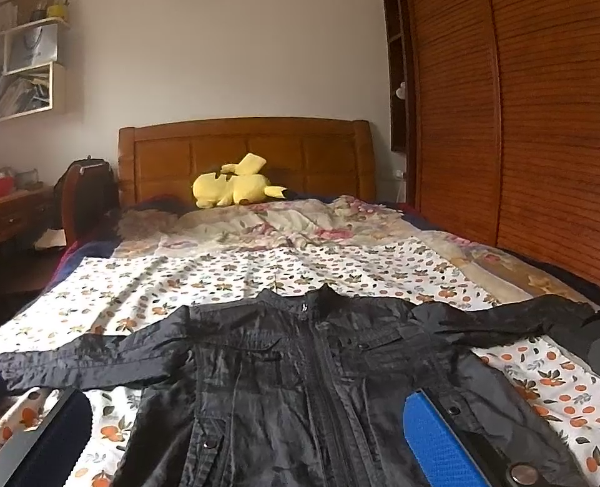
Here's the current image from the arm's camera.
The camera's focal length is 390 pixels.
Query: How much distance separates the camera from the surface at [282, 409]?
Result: ~47.5 centimetres.
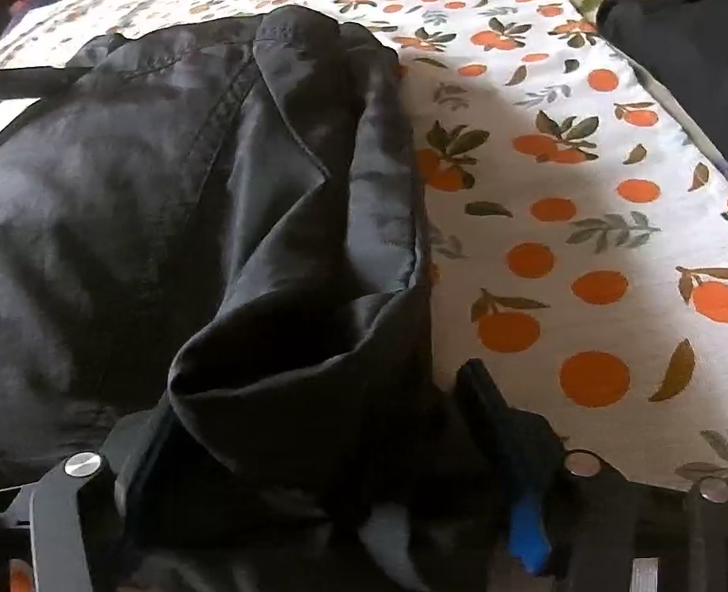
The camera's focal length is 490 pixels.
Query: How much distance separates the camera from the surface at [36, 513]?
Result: ~5.9 centimetres.
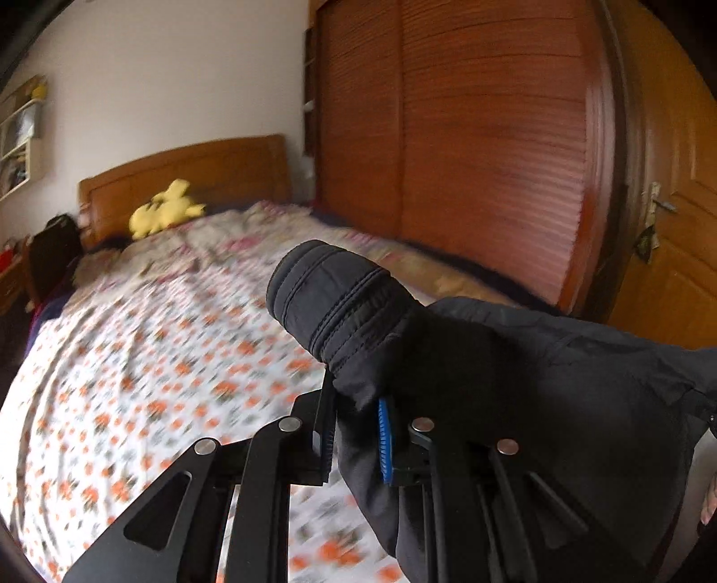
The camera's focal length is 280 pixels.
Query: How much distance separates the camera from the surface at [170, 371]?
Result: ~44.2 centimetres.
